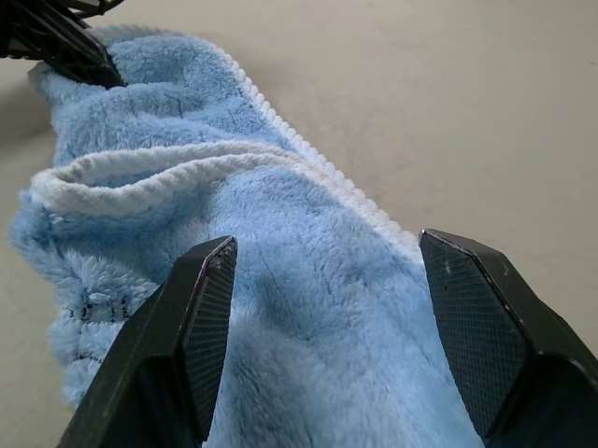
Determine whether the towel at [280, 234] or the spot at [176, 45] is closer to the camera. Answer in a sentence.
The nearer to the camera, of the towel at [280, 234] and the spot at [176, 45], is the towel at [280, 234].

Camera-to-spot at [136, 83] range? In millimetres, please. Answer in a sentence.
The range from the camera to the spot at [136, 83] is 195 millimeters.

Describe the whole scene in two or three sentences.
A fluffy light blue cloth with white edging lies partly folded on a plain, pale surface. Two black gripper fingers reach in from the bottom of the view, one on each side. Another black device is at the top left, touching the far end of the cloth.

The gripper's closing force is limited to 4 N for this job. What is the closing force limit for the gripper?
4 N

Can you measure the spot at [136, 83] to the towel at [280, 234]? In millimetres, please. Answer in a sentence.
The distance separating the spot at [136, 83] and the towel at [280, 234] is roughly 137 millimeters.

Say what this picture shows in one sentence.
A robot gripper's black fingers are over a fuzzy blue cloth with a white border, while another black device touches its far corner.

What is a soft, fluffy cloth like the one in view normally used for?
Drying or wiping things

